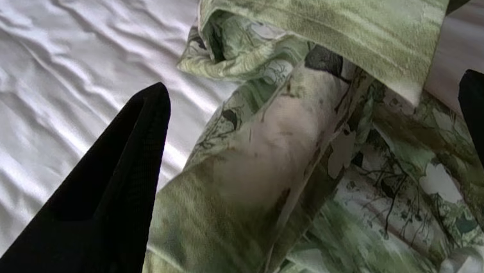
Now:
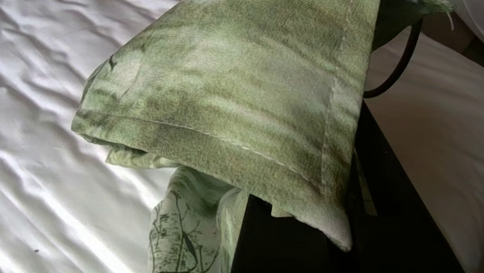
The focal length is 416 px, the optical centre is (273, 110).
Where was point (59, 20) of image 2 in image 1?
out of view
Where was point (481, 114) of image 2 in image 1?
out of view
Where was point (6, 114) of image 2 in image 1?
[98, 56]
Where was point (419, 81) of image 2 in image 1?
[475, 19]
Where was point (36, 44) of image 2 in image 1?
out of view
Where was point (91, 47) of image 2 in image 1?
out of view
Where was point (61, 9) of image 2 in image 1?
out of view
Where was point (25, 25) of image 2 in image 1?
out of view
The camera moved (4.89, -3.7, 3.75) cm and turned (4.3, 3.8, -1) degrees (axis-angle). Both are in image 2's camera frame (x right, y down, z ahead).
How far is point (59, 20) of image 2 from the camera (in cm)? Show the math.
In image 1: out of view, so can't triangulate
Estimated depth ≈ 53.4 cm
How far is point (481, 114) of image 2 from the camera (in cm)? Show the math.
In image 1: out of view, so can't triangulate
Estimated depth ≈ 55.7 cm
